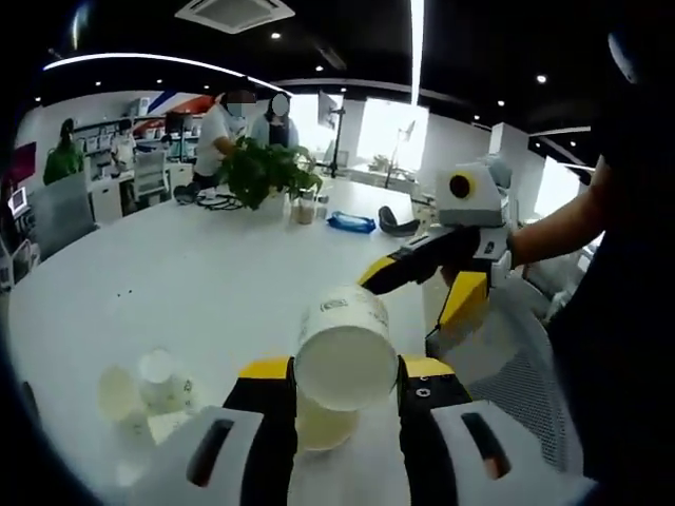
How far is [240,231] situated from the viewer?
674mm

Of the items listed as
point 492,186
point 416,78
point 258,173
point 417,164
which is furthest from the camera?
point 417,164

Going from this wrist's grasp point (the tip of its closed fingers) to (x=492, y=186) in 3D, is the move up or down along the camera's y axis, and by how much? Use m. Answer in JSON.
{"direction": "up", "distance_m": 0.113}

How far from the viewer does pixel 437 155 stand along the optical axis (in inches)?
182.17

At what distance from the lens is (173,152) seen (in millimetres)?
2696

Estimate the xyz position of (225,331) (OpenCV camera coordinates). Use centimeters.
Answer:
(-19.7, 13.3, 31.9)

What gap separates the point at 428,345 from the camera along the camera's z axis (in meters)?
0.366

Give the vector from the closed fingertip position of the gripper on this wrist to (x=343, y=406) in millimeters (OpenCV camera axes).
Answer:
(3, 23, -36)

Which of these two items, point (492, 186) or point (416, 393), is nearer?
point (416, 393)

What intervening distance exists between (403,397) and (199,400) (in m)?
0.282

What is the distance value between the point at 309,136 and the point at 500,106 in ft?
14.372

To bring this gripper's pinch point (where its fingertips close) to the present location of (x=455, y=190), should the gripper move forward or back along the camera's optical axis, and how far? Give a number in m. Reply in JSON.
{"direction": "forward", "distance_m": 0.074}

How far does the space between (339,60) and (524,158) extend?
4.329 m

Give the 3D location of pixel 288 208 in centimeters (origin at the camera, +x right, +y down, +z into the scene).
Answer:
(-23.8, -19.1, 93.9)

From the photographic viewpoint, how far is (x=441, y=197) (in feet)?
0.711

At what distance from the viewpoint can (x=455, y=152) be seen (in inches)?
175.59

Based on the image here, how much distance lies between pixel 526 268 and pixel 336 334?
2.144m

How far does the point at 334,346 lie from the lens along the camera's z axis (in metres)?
0.097

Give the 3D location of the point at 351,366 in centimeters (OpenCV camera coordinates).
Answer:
(0.4, 5.4, 9.6)

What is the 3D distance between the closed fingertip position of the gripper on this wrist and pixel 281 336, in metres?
0.253

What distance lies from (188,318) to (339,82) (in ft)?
18.252

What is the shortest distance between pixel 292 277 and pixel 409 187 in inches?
123.14

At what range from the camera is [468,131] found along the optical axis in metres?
4.204

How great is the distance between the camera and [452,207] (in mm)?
209

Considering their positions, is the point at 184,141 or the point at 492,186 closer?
the point at 492,186

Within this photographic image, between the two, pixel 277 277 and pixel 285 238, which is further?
pixel 285 238

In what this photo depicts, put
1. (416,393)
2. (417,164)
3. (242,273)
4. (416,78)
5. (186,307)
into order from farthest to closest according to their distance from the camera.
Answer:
(417,164)
(416,78)
(242,273)
(186,307)
(416,393)
